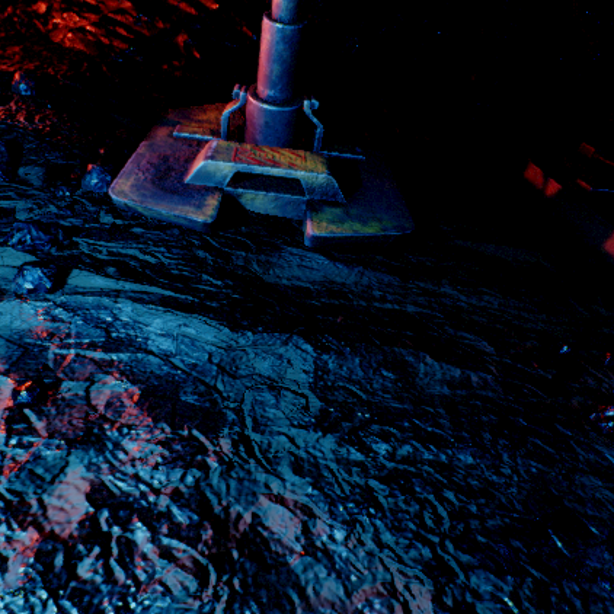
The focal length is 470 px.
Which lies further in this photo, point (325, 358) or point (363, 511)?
point (325, 358)

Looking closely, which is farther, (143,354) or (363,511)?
(143,354)

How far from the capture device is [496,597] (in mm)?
1346

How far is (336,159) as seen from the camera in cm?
327

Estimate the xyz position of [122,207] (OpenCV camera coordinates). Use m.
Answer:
(-1.02, -0.55, 2.48)

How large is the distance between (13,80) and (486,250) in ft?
11.6

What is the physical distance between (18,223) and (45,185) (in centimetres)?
58

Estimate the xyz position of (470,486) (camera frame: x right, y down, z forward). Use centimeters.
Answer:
(54, 60, 161)

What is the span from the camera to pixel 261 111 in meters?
2.97

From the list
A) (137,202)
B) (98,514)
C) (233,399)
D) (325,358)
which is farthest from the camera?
(137,202)

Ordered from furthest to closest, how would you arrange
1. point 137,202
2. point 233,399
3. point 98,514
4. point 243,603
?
point 137,202 > point 233,399 > point 98,514 > point 243,603

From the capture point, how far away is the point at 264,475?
1513 mm

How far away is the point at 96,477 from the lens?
1.39 meters

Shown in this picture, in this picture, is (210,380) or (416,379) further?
(416,379)

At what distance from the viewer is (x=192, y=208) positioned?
7.92 ft

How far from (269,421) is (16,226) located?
1533 millimetres

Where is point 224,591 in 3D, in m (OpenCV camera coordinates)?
(-0.22, 0.75, 1.23)

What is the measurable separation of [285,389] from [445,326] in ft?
2.96

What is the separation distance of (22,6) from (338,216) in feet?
14.3

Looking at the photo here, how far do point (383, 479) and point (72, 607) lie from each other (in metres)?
0.96

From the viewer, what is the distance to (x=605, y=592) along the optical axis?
1.44 m

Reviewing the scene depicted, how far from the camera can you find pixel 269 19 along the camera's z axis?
2.66 metres

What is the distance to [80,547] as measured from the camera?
4.04 feet
